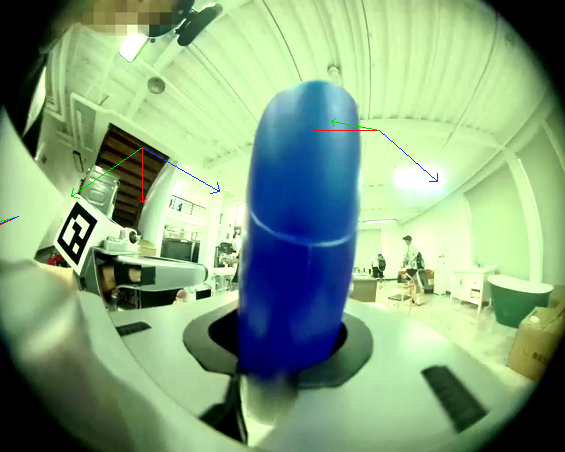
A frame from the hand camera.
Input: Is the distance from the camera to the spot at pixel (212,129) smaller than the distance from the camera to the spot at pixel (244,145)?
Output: yes
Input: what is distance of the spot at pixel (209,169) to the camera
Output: Close to 239 cm.
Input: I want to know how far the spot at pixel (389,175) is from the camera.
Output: That's 240 cm.
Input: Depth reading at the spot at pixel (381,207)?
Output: 413 cm, roughly.
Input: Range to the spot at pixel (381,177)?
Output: Around 252 cm.
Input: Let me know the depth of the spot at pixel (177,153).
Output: The depth is 174 cm.
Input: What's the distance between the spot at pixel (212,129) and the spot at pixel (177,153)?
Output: It's about 76 cm.
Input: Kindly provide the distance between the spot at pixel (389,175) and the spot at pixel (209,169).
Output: Just about 387 cm.
